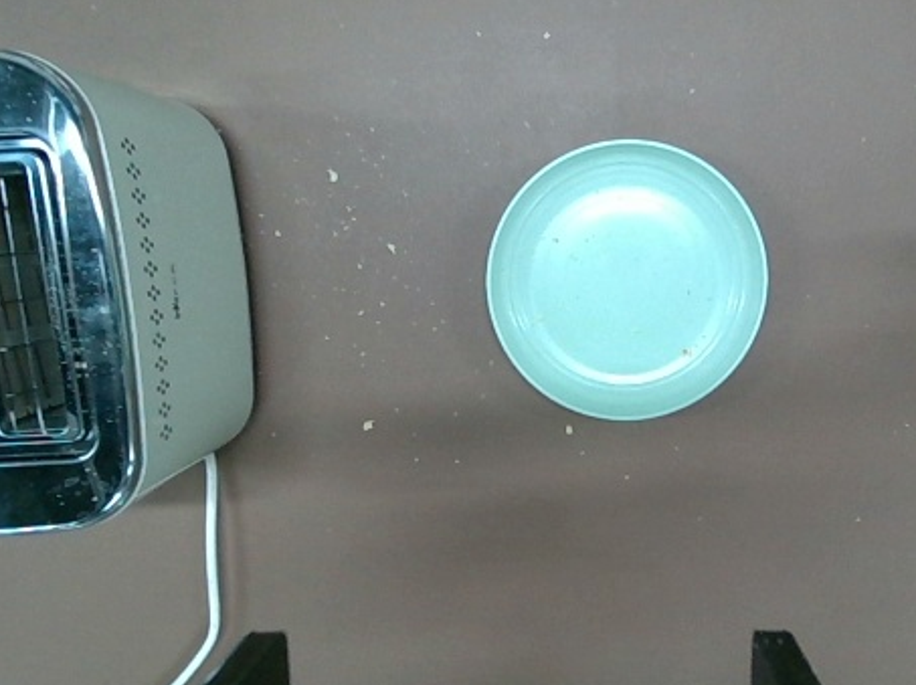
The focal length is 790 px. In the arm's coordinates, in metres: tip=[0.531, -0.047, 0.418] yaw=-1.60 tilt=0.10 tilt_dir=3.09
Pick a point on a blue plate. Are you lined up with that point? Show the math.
Blue plate: at (627, 277)
Going straight down, the gripper lands at: (560, 330)
Offset right in the image: about 0.050 m
Offset up in the image: about 0.037 m
Image right, in the arm's axes = (cos(yaw), sin(yaw)) = (cos(-1.60), sin(-1.60)) = (-0.029, -1.000)
Image up, in the arm's axes = (-sin(yaw), cos(yaw)) = (1.000, -0.029)
Move = offset right * image right + offset up * image up = 0.050 * (-0.029, -1.000) + 0.037 * (1.000, -0.029) = (0.036, -0.051) m
Goal = tip + move = (0.531, -0.047) + (0.036, -0.051) = (0.567, -0.098) m
Distance to move = sqrt(0.036^2 + (-0.051)^2) = 0.062 m
Lined up (within 0.02 m)? 0.062 >= 0.02, so no
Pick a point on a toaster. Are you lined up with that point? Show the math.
Toaster: at (77, 192)
Going straight down, the gripper lands at: (560, 330)
Offset right in the image: about -0.234 m
Offset up in the image: about 0.100 m
Image right, in the arm's axes = (cos(yaw), sin(yaw)) = (cos(-1.60), sin(-1.60)) = (-0.029, -1.000)
Image up, in the arm's axes = (-sin(yaw), cos(yaw)) = (1.000, -0.029)
Move = offset right * image right + offset up * image up = -0.234 * (-0.029, -1.000) + 0.100 * (1.000, -0.029) = (0.107, 0.231) m
Goal = tip + move = (0.531, -0.047) + (0.107, 0.231) = (0.638, 0.184) m
Distance to move = sqrt(0.107^2 + 0.231^2) = 0.255 m
Lined up (within 0.02 m)? 0.255 >= 0.02, so no
